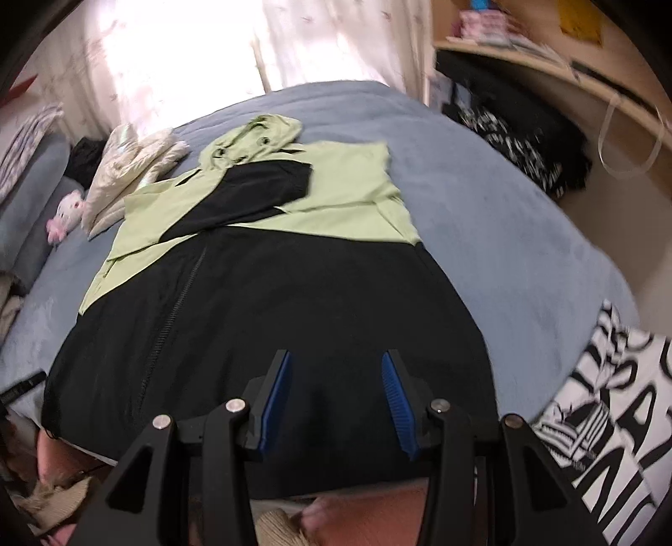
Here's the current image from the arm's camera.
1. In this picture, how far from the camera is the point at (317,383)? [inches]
7.2 in
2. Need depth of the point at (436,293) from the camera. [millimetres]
216 mm
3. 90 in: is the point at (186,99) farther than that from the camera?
No
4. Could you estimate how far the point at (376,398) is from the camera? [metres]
0.166 m
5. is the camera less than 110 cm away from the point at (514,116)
Yes
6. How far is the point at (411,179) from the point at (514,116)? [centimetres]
67.3 cm
